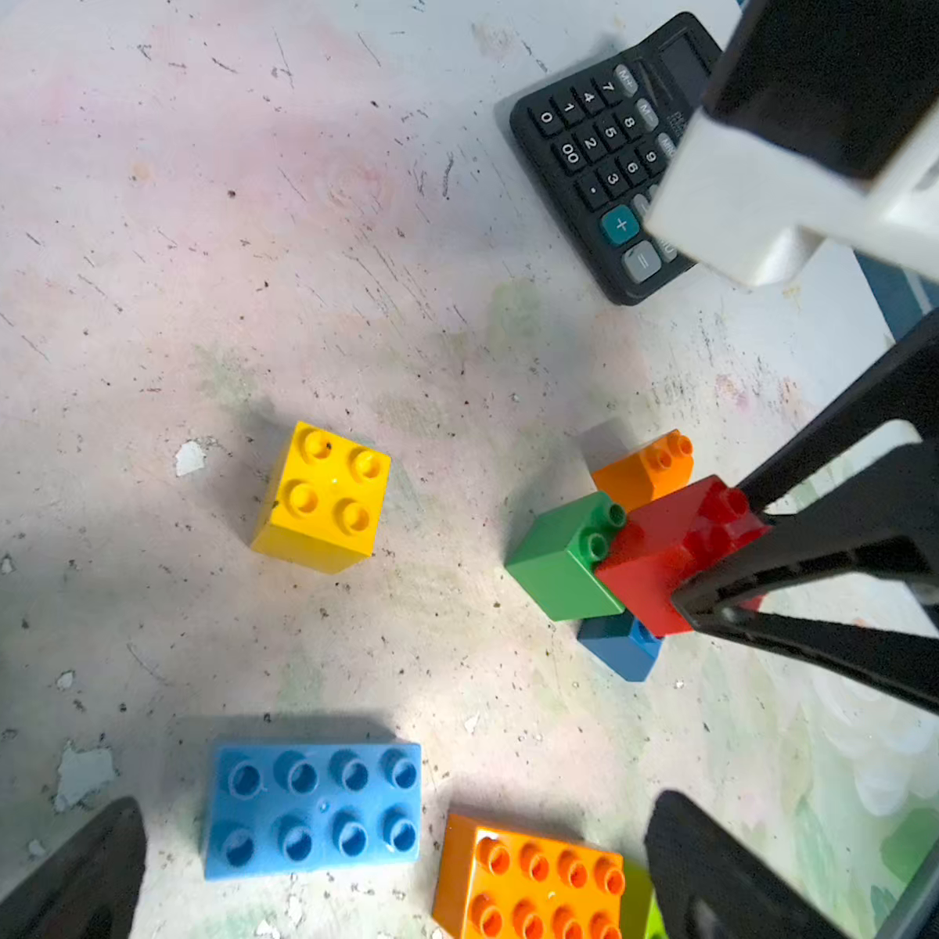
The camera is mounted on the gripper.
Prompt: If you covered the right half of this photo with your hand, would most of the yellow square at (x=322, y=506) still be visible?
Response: Yes.

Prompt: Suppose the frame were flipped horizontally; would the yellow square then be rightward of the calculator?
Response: Yes.

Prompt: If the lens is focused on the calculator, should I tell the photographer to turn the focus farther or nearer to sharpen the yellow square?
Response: Nearer.

